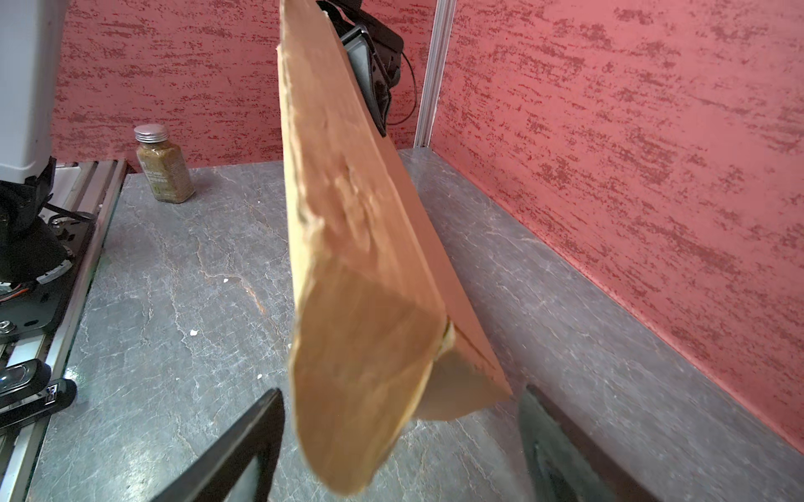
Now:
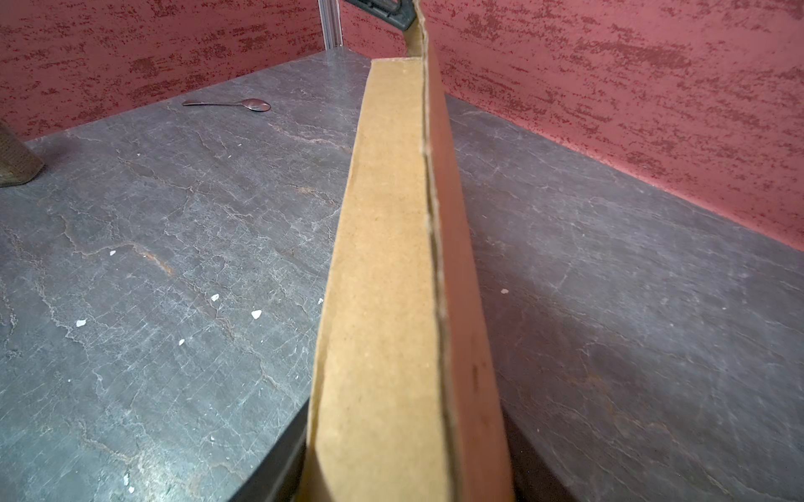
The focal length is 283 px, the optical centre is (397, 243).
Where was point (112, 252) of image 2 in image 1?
[225, 280]
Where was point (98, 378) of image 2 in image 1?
[196, 385]
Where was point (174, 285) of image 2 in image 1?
[263, 324]
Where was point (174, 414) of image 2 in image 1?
hidden
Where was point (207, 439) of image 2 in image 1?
hidden
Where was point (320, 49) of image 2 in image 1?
[410, 145]
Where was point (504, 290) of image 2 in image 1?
hidden
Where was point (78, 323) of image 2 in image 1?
[191, 332]
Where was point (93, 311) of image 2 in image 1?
[203, 326]
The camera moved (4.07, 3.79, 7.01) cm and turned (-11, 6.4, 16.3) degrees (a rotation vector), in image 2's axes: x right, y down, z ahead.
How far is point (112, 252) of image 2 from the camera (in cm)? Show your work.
Match in image 1: (225, 280)
Lens distortion: small
Without the rotation = (225, 280) rotated by (11, -6.4, -16.3) degrees = (195, 281)
Parallax in x = 195 − 112 = 83 px
Pixels from centre = 195 − 397 = -202 px
Depth = (focal length × move right − pixels from centre × move ahead) ÷ parallax = (283 × 4.07 − (-202) × 7.01) ÷ 83 = (1151.81 − (-1416.02)) ÷ 83 = 2567.83 ÷ 83 = 30.9 cm
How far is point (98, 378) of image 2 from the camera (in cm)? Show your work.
Match in image 1: (196, 385)
Lens distortion: small, but non-square pixels can throw off triangulation
Estimated depth ≈ 23.2 cm
